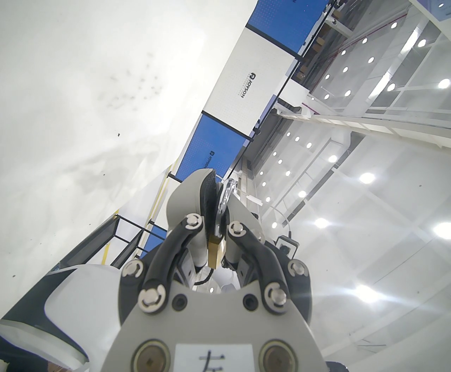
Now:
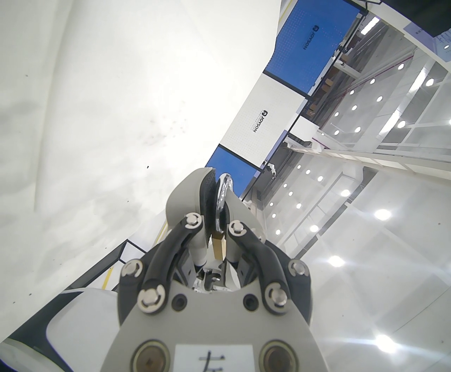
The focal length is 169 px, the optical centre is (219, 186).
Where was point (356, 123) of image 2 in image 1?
[347, 86]
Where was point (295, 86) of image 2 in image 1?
[284, 44]
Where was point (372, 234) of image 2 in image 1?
[356, 197]
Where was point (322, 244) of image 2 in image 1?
[309, 208]
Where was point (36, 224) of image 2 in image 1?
[0, 201]
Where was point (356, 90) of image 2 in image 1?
[348, 50]
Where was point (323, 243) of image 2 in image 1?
[310, 208]
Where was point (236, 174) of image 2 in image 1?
[224, 144]
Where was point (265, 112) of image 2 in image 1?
[252, 74]
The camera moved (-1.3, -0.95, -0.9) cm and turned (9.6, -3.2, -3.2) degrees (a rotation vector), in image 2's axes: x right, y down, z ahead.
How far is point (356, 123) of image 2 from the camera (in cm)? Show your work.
In image 1: (347, 86)
Lens distortion: too large to triangulate
Depth ≈ 731.7 cm
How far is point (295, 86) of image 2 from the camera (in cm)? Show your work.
In image 1: (284, 44)
Lens distortion: too large to triangulate
Depth ≈ 288.0 cm
